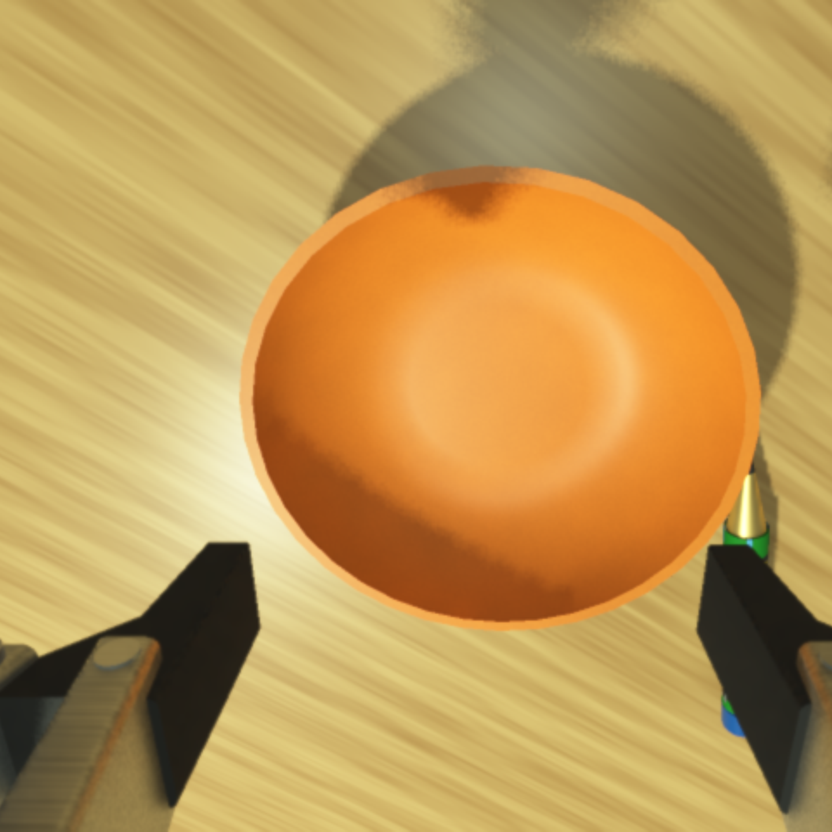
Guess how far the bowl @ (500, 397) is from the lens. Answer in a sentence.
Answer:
Looking through the camera, the bowl is about 179 millimeters away.
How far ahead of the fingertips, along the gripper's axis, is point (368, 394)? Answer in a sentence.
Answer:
Moving straight along its axis, the tool tip reaches the level of point (368, 394) after 82 millimeters.
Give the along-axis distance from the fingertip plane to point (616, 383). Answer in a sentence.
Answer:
The approach depth from the fingertips to point (616, 383) is about 79 millimeters.
